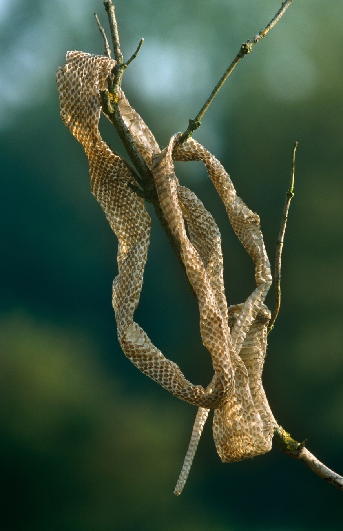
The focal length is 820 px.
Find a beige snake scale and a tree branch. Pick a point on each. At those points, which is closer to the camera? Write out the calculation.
Beige snake scale: at (197, 255), depth ~ 48.2 cm
Tree branch: at (280, 243), depth ~ 55.6 cm
Comparison: 48.2 < 55.6
Closer: beige snake scale
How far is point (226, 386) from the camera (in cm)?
47.7
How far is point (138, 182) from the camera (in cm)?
48.7
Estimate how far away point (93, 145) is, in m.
0.48
